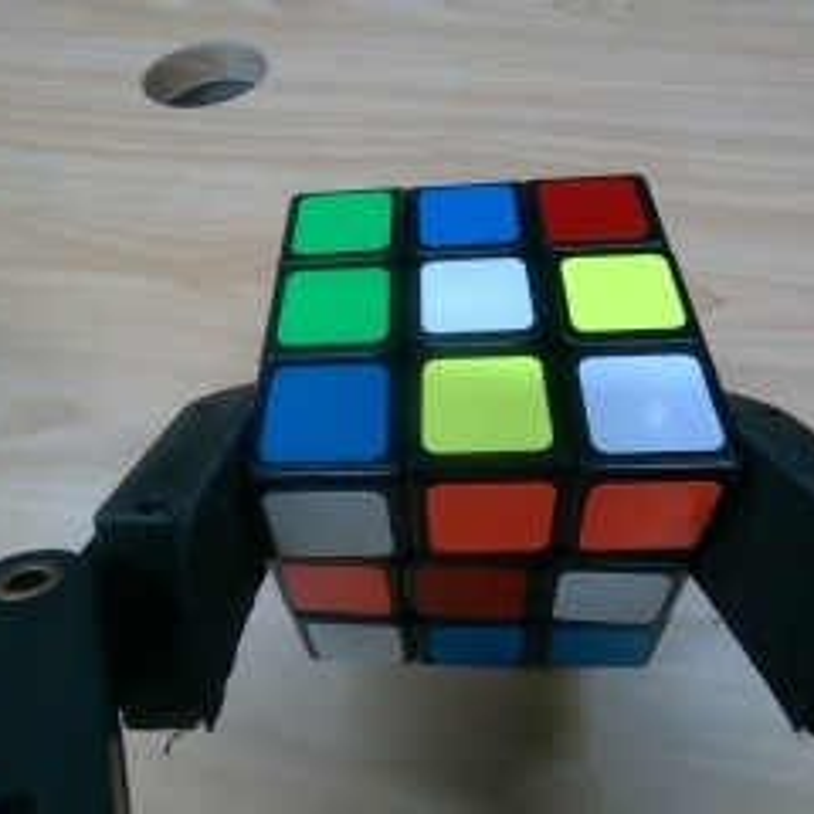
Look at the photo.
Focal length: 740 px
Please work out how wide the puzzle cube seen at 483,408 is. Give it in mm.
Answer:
53 mm
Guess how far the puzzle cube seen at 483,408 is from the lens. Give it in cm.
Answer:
8.4 cm
